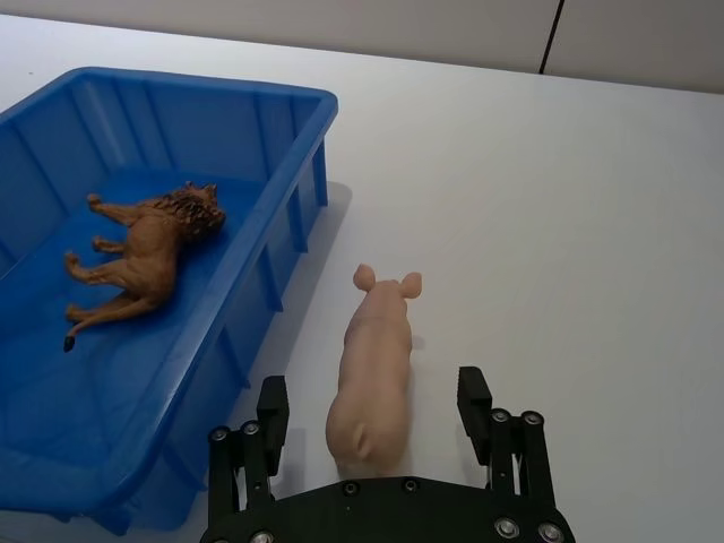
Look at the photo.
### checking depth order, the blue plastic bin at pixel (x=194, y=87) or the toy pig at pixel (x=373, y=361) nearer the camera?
the toy pig

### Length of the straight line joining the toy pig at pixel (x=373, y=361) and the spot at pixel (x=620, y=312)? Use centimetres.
about 16.1 cm

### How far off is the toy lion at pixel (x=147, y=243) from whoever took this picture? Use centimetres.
about 23.5 cm

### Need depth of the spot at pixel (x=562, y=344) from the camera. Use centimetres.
about 23.1 cm

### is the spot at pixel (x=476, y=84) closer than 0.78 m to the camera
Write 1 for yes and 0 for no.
1

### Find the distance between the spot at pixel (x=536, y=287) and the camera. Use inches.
about 10.1 in

